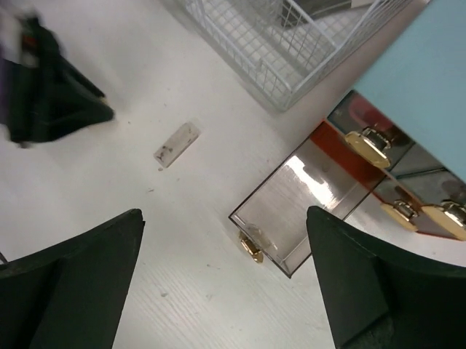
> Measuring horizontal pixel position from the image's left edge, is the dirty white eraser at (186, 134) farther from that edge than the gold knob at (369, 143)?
No
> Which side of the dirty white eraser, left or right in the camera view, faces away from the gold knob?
Left
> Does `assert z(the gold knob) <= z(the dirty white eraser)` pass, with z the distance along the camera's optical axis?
Yes
